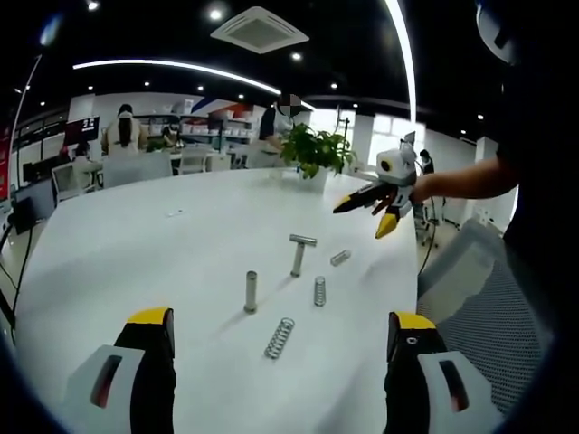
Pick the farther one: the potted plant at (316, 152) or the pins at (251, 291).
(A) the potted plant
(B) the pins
A
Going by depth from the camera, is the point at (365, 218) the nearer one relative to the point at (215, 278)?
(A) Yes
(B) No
B
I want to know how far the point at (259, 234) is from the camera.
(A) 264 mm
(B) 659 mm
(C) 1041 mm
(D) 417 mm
D
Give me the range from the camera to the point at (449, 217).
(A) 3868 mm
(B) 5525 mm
A
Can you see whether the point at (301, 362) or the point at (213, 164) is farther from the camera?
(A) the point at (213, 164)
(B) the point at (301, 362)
A
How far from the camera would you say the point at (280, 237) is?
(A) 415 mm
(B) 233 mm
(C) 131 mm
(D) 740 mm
A
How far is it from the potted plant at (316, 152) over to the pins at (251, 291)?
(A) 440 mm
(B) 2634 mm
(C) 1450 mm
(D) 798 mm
D
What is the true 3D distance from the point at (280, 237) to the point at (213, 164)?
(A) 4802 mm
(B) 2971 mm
B
